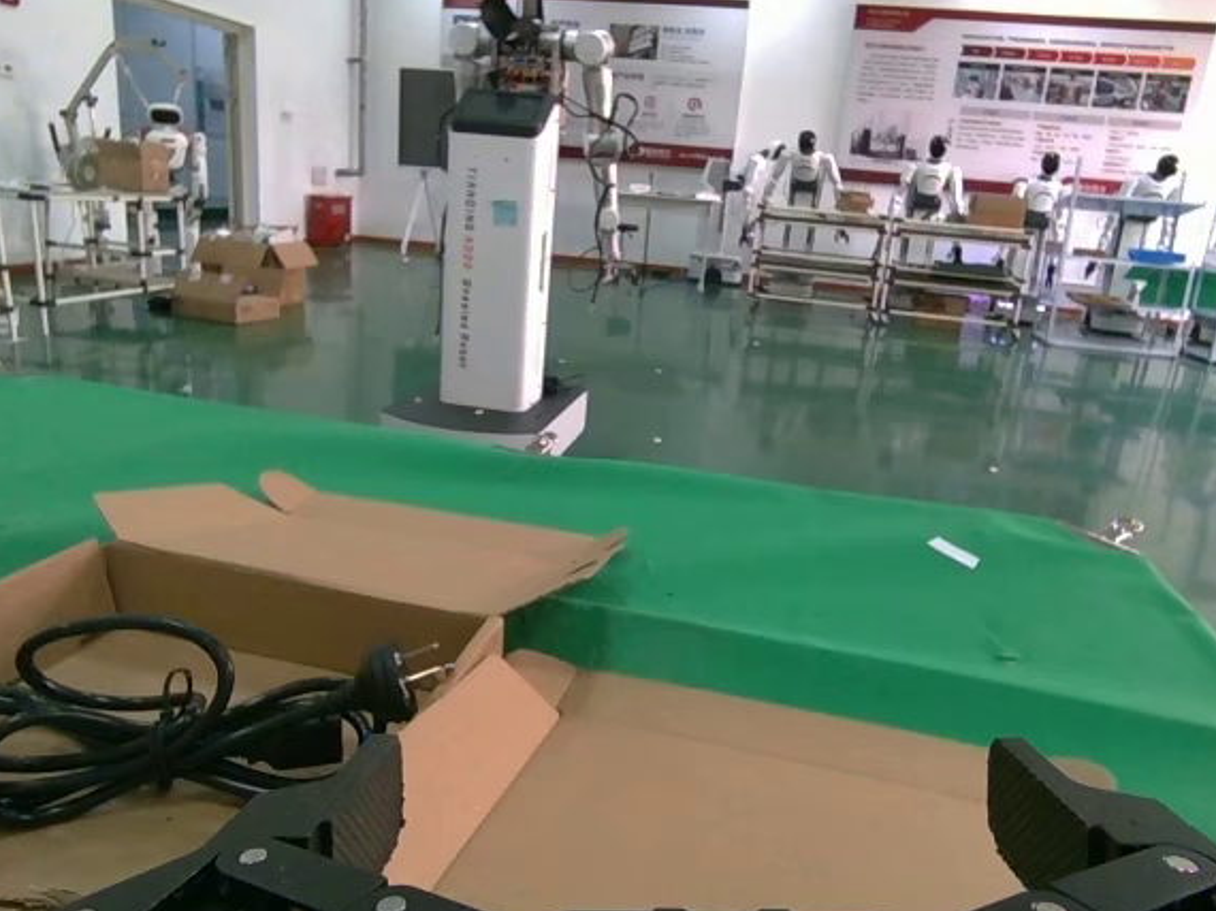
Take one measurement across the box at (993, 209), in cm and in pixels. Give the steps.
Physical size ≈ 34.1 cm
Edge pixels: (972, 207), (1025, 214)
Size in the image = sqrt((1025 - 972)^2 + (214 - 207)^2) = 53 px
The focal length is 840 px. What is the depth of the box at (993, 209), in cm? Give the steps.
Depth = focal length * physical size / size in the image = 840 * 34.1 / 53 = 540.5 cm
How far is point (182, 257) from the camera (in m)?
4.949
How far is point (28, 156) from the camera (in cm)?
463.7
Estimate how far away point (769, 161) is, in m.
5.831
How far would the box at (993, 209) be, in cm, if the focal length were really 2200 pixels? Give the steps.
Depth = focal length * physical size / size in the image = 2200 * 34.1 / 53 = 1415.5 cm
